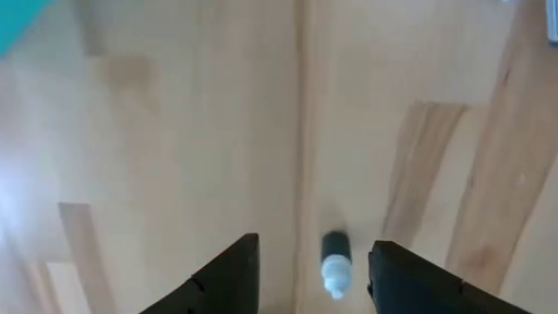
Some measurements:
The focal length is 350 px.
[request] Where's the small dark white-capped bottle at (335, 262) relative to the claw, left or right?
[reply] right
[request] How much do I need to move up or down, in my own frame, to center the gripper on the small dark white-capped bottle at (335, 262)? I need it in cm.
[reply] 5.5 down
